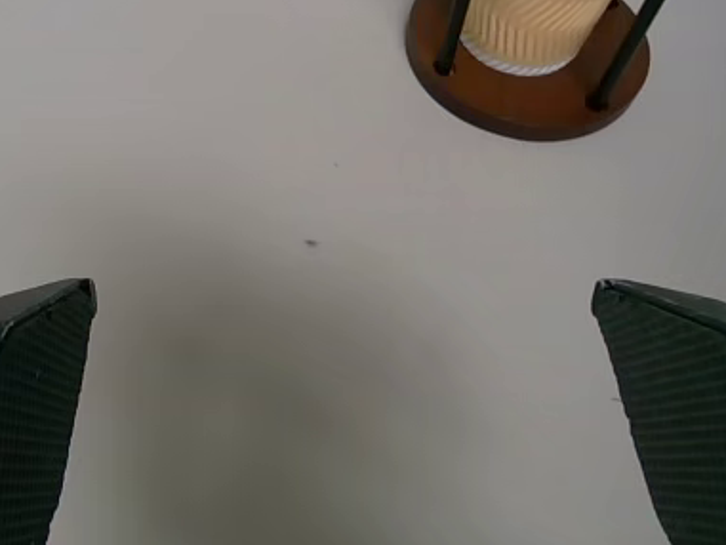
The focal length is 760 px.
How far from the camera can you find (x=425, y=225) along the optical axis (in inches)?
11.35

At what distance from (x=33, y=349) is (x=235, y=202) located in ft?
0.68

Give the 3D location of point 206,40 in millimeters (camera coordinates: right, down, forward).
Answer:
(-68, -101, 320)

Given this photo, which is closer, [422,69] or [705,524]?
[705,524]

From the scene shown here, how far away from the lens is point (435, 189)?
0.30 m

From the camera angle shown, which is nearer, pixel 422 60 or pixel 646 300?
pixel 646 300

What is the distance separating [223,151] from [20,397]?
0.23m

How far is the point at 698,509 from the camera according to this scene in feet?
0.28

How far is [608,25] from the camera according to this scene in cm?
33.2

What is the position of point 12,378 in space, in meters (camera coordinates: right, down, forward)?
(-0.035, 0.011, 0.071)

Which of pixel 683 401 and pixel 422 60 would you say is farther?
pixel 422 60

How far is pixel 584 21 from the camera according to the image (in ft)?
0.98

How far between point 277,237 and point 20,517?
0.680 ft

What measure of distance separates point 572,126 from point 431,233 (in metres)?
0.07

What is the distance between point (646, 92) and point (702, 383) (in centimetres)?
27.3

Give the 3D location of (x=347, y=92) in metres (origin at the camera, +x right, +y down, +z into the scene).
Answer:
(-0.007, -0.076, 0.315)

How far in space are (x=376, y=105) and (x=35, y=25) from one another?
0.16 m

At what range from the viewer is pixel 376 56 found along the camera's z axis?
0.33m

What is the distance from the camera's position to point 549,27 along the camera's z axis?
0.997ft

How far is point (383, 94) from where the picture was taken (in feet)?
1.04

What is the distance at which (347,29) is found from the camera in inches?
13.03
